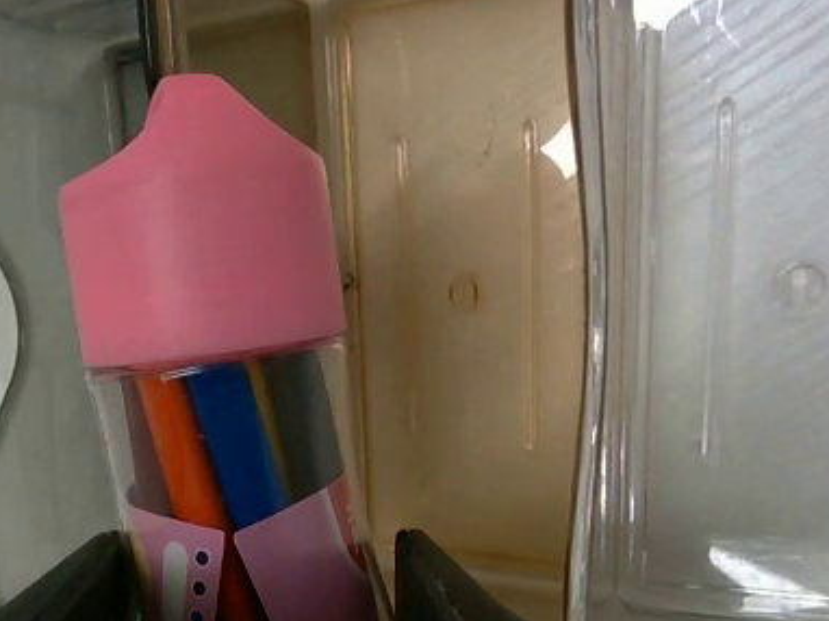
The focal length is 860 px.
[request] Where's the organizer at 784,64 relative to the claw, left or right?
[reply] right
